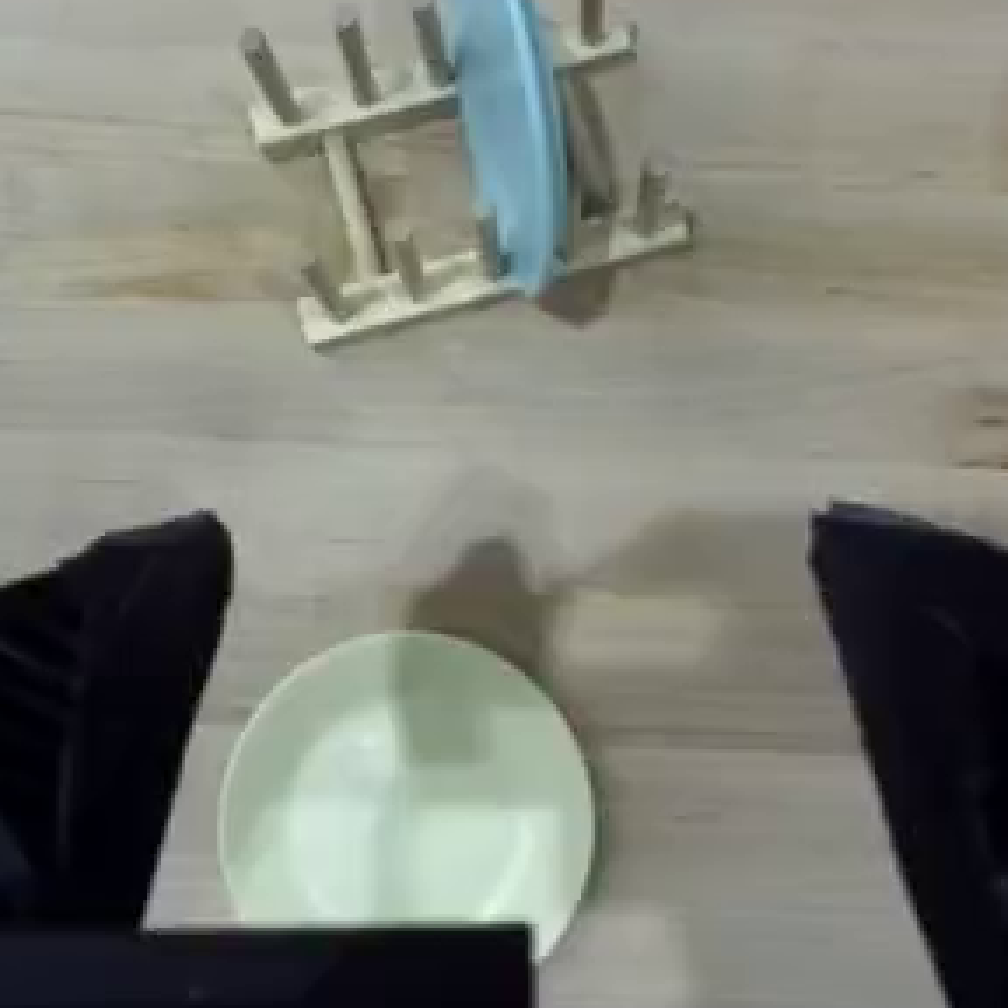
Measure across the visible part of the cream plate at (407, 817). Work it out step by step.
True size ≈ 11.3 cm
Edge pixels: (229, 765), (593, 808)
Size in the image = √((593 − 229)² + (808 − 765)²) = 367 px
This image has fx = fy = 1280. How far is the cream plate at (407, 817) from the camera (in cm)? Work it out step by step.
Distance = focal length × true size ÷ size in the image = 1280 × 11.3 ÷ 367 = 39.4 cm
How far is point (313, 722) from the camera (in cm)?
39.7
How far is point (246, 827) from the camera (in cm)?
39.5
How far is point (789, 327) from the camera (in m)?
0.415
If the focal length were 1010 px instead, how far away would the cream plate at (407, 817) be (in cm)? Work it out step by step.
Distance = focal length × true size ÷ size in the image = 1010 × 11.3 ÷ 367 = 31.1 cm
